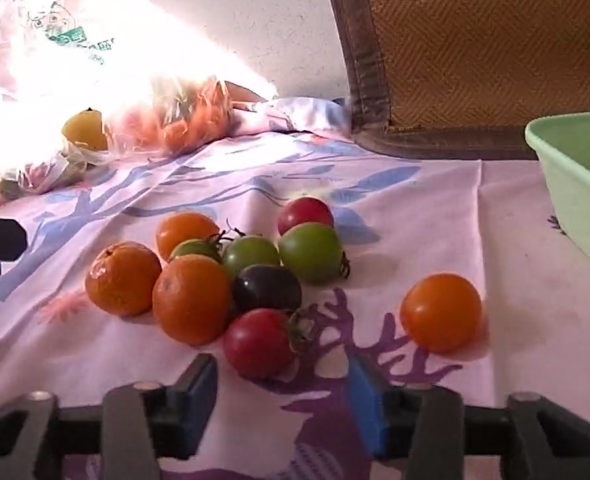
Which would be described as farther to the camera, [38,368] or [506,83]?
[506,83]

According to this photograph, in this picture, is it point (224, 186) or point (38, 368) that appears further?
point (224, 186)

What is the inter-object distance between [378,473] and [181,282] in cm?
11.0

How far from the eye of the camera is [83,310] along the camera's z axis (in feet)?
0.798

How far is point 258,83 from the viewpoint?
1.636 ft

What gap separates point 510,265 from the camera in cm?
22.6

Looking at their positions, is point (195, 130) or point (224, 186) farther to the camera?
point (195, 130)

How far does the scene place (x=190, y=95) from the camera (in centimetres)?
48.4

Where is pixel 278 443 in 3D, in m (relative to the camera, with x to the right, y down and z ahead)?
(-0.005, 0.069, 0.158)

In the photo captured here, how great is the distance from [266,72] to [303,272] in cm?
32.1

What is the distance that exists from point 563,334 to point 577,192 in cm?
7.0

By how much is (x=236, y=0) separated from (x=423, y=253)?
1.137 ft

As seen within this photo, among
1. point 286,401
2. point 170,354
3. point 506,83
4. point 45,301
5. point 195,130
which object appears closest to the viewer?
point 286,401

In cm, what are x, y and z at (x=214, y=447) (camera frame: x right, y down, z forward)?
(-2.8, 7.2, 15.9)

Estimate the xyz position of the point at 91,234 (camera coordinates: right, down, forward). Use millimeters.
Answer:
(-136, -4, 312)

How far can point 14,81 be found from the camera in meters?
0.432

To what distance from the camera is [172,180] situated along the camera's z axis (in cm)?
38.0

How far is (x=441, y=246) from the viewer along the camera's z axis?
24.8 cm

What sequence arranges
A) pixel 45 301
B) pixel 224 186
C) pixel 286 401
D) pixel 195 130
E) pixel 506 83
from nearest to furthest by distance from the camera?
1. pixel 286 401
2. pixel 45 301
3. pixel 224 186
4. pixel 506 83
5. pixel 195 130

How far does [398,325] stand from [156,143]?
0.333 metres

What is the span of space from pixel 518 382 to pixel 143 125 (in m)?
0.408

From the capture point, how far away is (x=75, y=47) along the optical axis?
452 millimetres

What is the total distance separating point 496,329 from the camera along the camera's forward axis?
0.188 metres
